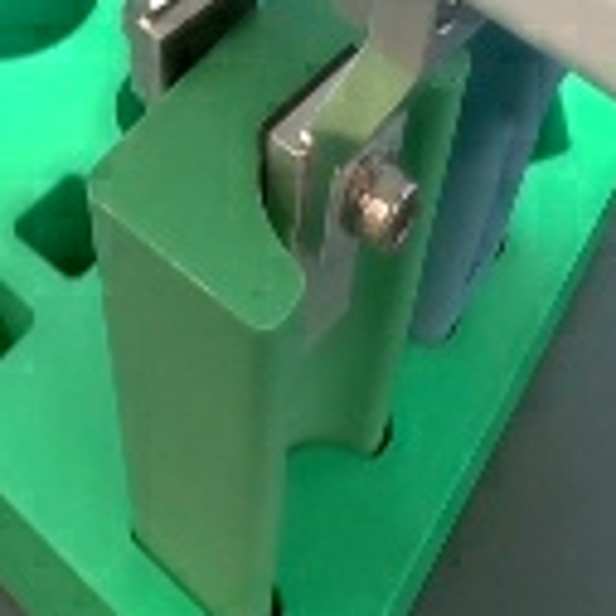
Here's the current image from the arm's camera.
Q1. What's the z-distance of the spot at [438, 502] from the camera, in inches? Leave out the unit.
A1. 7.2

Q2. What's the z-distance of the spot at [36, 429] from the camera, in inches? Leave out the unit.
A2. 7.0

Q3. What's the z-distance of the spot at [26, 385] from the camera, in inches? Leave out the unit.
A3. 7.2

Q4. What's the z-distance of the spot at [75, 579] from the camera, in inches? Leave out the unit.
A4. 6.3

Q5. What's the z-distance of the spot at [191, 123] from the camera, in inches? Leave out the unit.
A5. 5.0

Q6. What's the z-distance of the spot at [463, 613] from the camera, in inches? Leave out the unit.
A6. 8.8

